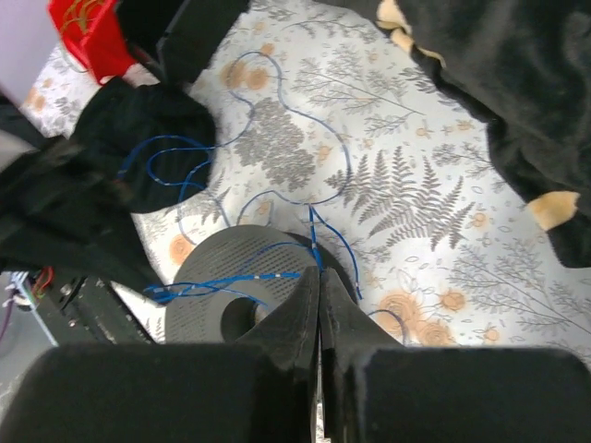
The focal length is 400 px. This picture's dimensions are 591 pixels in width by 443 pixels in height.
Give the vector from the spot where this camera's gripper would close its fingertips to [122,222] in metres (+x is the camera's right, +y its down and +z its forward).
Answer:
(-0.129, -0.019, 0.136)

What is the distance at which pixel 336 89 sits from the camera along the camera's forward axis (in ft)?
1.51

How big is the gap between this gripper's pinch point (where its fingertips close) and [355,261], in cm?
27.8

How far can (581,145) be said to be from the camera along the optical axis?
257 mm

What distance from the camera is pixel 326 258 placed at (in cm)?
42.6

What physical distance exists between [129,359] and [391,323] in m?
0.39

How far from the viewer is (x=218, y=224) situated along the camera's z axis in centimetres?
50.8

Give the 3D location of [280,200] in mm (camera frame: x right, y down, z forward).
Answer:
(-17, -24, 472)

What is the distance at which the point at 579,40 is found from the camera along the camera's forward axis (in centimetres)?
22.2

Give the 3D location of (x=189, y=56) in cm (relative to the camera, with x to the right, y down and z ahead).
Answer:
(-13.5, -21.1, 52.3)

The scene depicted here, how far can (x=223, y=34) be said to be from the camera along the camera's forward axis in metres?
0.54

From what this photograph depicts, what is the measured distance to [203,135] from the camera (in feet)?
1.69

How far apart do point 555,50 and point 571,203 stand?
0.14 m

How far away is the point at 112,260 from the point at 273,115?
29.2 cm

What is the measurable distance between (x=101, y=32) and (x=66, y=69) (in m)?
0.19

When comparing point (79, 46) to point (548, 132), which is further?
point (79, 46)

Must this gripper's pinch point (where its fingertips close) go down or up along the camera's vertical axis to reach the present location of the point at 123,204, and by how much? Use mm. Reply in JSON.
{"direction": "up", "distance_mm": 32}

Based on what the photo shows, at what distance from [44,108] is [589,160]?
0.79 meters

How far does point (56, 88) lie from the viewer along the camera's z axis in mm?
703

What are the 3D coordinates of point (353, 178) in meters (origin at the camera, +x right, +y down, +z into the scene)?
(0.064, -0.047, 0.435)

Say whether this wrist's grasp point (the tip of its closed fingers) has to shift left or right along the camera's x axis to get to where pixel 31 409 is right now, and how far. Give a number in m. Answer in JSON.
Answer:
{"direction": "left", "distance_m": 0.030}

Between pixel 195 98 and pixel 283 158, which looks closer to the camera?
pixel 283 158

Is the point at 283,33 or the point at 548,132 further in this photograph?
the point at 283,33

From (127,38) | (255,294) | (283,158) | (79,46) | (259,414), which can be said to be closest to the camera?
(259,414)

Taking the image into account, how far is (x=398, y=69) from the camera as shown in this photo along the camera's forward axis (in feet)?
1.41

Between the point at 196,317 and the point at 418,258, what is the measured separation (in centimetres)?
23.6

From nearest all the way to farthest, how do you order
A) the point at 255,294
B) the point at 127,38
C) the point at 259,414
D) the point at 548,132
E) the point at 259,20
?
the point at 259,414, the point at 548,132, the point at 255,294, the point at 259,20, the point at 127,38
